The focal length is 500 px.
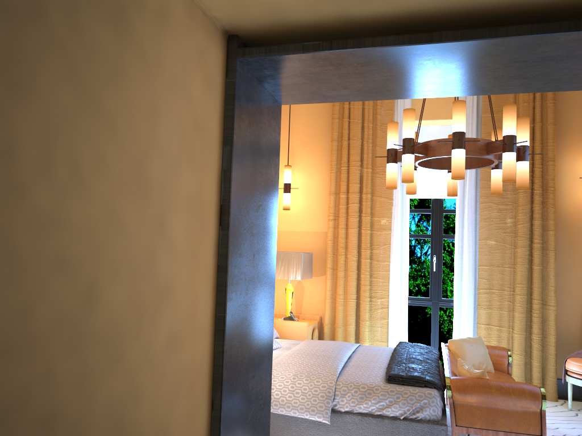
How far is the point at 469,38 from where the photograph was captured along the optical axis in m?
1.63

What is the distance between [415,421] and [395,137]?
6.88 feet

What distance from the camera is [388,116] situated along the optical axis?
18.9 ft

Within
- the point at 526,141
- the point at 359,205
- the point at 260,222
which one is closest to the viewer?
the point at 260,222

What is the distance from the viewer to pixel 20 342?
0.95 meters

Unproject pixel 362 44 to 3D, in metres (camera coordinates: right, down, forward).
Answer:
(0.24, -0.63, 1.72)

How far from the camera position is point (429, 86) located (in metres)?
2.07

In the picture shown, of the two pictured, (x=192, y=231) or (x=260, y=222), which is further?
(x=260, y=222)

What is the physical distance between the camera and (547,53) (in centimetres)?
171

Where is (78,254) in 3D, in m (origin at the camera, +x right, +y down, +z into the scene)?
(-0.46, 0.06, 1.09)

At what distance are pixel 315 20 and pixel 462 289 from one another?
443 cm

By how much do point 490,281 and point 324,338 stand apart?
6.30ft

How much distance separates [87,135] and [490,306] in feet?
16.7

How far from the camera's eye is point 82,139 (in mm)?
1103

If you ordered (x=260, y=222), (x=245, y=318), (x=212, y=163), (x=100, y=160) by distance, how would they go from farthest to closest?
(x=260, y=222)
(x=245, y=318)
(x=212, y=163)
(x=100, y=160)

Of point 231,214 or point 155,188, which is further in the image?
point 231,214

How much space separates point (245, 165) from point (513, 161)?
224 centimetres

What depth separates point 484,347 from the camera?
4576 mm

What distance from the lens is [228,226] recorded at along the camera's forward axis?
5.94ft

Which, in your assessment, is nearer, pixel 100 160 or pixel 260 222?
pixel 100 160

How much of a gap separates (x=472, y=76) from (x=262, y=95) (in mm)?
842

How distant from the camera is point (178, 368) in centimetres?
154

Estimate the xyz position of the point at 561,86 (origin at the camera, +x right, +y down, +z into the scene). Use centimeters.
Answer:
(108, -57, 201)
